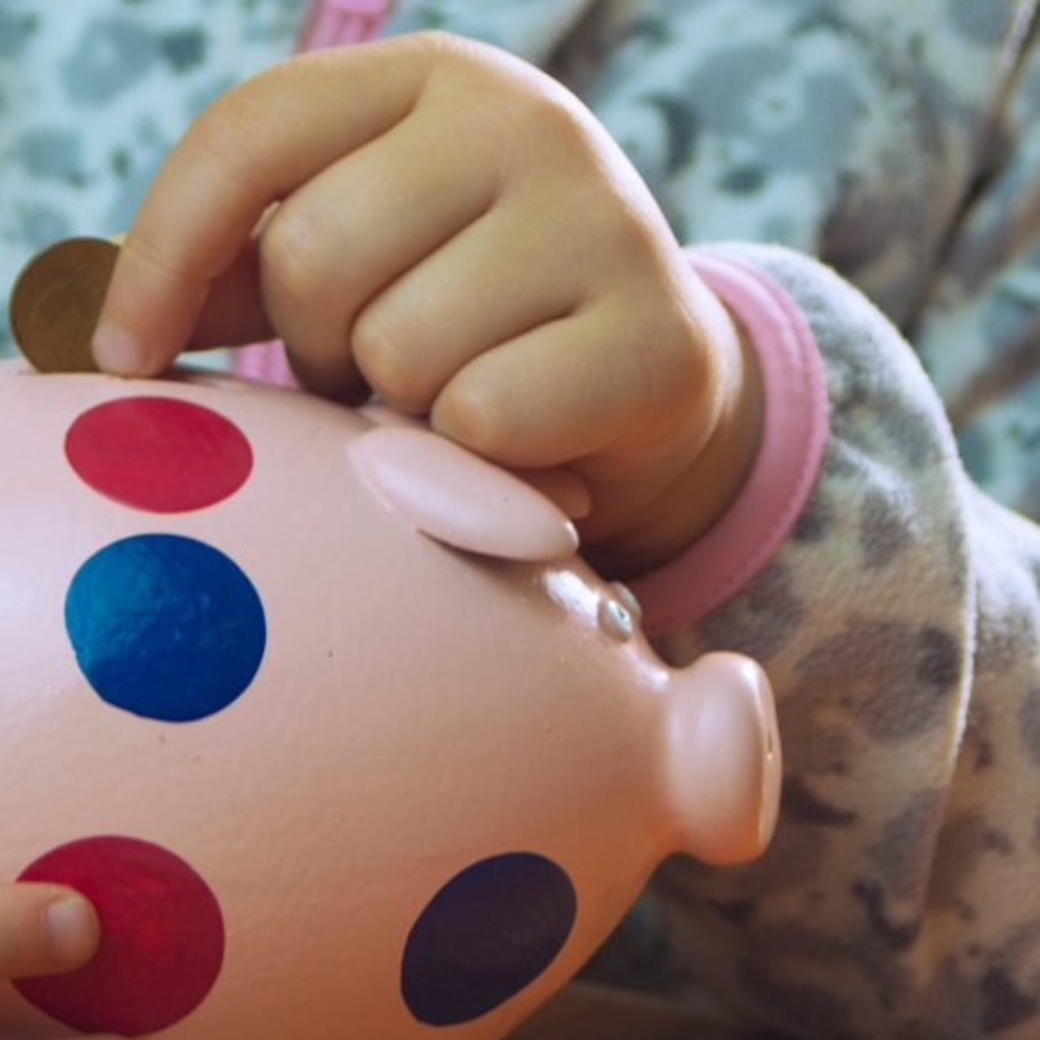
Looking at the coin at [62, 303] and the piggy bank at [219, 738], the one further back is the coin.
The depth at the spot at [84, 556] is 33.8 centimetres.
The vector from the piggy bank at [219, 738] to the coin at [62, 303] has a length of 7.9 centimetres.
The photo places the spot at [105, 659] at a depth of 33.3 centimetres.
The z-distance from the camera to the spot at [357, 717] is 33.5 centimetres.
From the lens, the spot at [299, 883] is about 33.3 centimetres away.
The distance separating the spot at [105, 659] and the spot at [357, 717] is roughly 3.0 centimetres.
